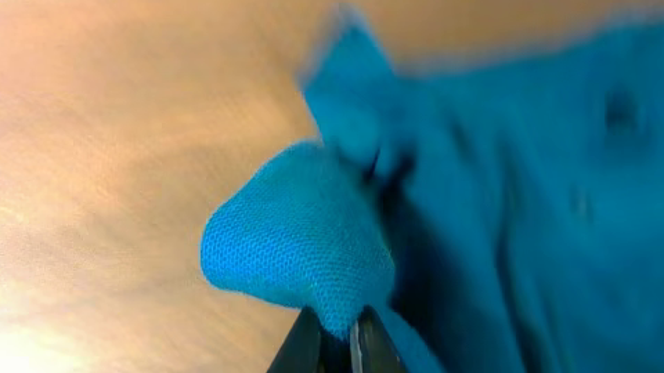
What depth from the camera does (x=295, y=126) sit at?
256 mm

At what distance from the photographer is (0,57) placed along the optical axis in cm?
26.3

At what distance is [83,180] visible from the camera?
230mm

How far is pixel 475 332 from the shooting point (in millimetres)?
200

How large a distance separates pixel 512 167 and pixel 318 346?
0.652 feet

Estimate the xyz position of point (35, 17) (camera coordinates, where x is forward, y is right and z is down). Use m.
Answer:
(0.281, -0.190, -0.109)

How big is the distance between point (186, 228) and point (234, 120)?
0.069m

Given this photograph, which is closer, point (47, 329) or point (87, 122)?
point (47, 329)

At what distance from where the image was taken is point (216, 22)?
0.956ft

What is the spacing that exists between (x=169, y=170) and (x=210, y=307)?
0.077 metres

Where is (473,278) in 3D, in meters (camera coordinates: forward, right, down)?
(0.210, 0.066, 0.042)

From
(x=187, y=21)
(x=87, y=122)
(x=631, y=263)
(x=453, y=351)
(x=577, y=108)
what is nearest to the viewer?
(x=453, y=351)

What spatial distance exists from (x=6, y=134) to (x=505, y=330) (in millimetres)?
270

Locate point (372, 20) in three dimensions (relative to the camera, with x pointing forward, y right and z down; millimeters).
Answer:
(304, 28, -115)

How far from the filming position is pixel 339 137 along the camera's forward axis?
23.9cm

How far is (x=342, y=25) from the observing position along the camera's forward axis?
11.69 inches

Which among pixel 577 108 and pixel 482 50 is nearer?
pixel 577 108

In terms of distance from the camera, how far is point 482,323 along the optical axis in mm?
202

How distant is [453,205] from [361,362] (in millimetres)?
169

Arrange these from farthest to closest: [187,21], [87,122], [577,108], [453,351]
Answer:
[187,21] → [577,108] → [87,122] → [453,351]

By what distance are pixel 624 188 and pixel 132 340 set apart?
0.846 feet

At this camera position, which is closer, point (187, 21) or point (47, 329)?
point (47, 329)

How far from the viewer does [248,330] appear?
0.201 meters
